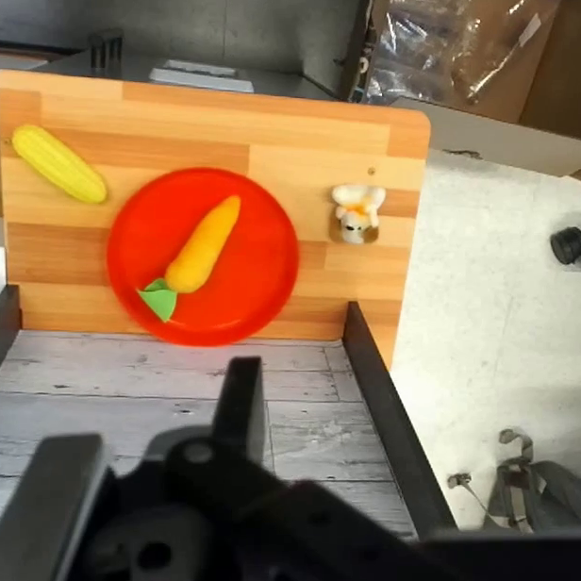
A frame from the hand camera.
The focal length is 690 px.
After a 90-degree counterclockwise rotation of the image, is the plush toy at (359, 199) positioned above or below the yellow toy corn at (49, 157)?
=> Above
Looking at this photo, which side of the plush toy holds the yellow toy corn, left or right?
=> Left
